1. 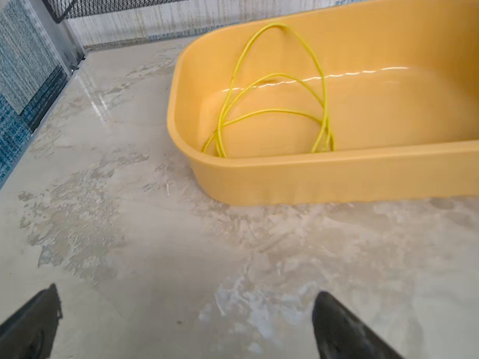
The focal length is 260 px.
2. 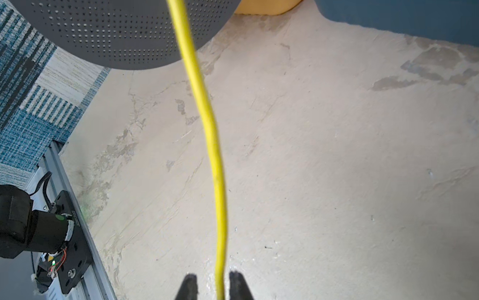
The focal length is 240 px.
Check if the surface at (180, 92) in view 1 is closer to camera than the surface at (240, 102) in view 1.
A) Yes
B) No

A

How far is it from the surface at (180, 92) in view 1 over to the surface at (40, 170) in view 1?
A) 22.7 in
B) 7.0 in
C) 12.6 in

B

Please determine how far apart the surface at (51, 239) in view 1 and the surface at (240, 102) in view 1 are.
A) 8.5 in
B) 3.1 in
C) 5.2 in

A

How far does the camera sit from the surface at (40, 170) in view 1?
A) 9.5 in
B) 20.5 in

A

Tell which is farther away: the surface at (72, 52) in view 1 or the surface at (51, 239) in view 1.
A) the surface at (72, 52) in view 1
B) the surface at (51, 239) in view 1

A

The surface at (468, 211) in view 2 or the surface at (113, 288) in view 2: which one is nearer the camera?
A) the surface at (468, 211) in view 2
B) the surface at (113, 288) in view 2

A

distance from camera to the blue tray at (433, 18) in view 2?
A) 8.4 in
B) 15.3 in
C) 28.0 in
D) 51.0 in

A

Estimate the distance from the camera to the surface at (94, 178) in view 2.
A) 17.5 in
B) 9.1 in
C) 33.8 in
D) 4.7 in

A

